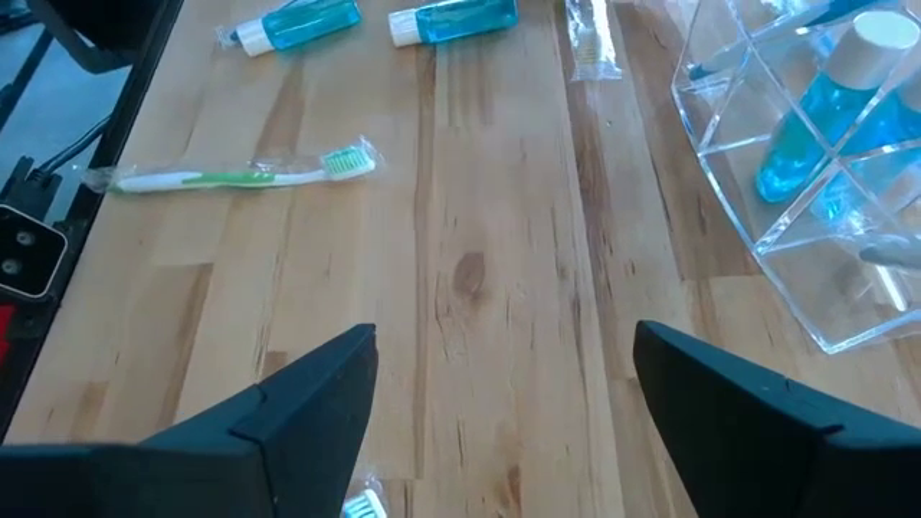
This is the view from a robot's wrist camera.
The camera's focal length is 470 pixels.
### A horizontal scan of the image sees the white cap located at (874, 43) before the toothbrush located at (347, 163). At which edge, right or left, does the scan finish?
left

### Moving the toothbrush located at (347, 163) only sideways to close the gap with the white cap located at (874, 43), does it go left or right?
right

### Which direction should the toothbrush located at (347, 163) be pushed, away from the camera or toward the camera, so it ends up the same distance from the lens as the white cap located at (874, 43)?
toward the camera

